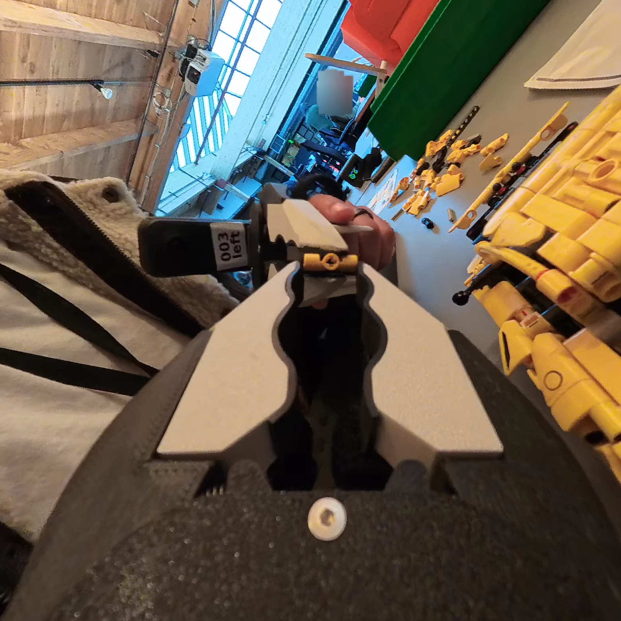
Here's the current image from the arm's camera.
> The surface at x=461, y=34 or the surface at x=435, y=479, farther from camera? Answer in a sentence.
Comparing how far the surface at x=461, y=34 and the surface at x=435, y=479 are from the camera, the farther is the surface at x=461, y=34.
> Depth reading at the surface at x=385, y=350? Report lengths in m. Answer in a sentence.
Relative to the camera, the surface at x=385, y=350 sits at a depth of 0.09 m.
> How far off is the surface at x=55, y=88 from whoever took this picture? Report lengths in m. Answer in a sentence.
Seen from the camera, the surface at x=55, y=88 lies at a depth of 3.36 m.
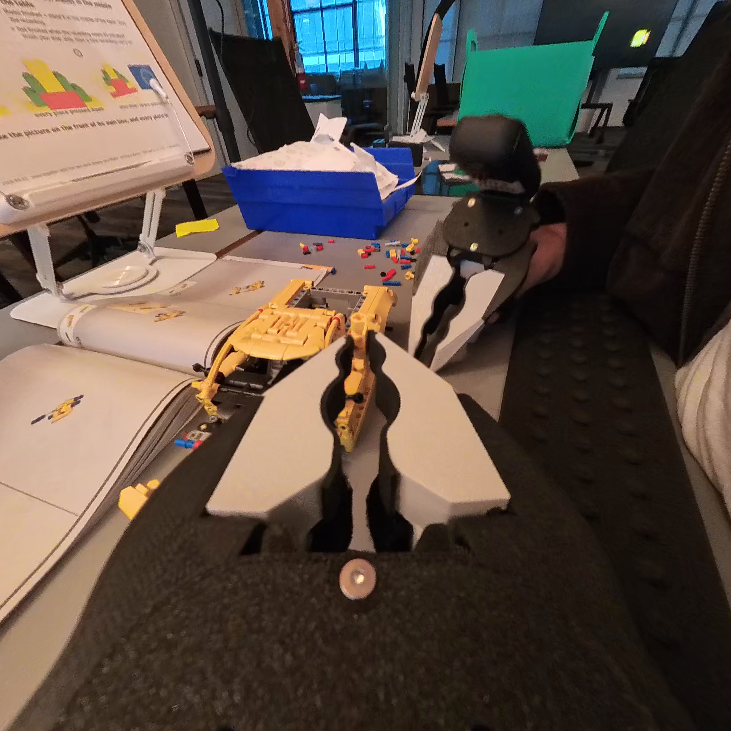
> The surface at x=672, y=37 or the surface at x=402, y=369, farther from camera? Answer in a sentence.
Comparing how far the surface at x=672, y=37 and the surface at x=402, y=369 are from the camera, the farther is the surface at x=672, y=37.
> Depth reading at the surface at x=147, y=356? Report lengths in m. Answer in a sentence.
Relative to the camera, the surface at x=147, y=356 sits at a depth of 0.28 m.
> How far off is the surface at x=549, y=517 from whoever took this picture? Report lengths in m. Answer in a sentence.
Seen from the camera, the surface at x=549, y=517 lies at a depth of 0.06 m.
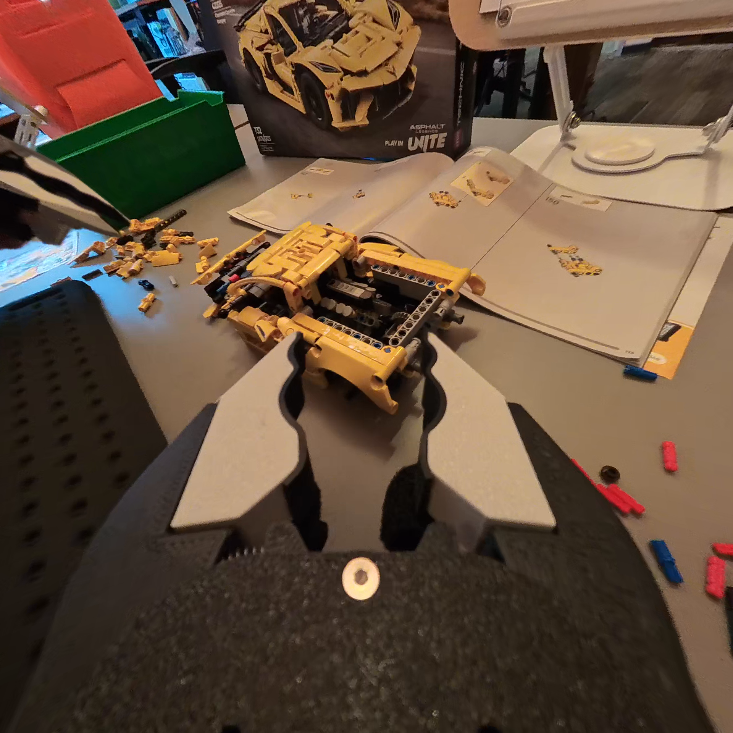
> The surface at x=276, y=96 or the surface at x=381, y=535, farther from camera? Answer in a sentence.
Comparing how far the surface at x=276, y=96 and the surface at x=381, y=535 are from the camera, the farther is the surface at x=276, y=96.
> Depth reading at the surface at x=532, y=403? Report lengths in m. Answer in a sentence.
Relative to the camera, the surface at x=532, y=403 sits at a depth of 0.19 m.
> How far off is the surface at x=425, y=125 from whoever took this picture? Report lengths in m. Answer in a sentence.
Seen from the camera, the surface at x=425, y=125 lies at a depth of 0.40 m.
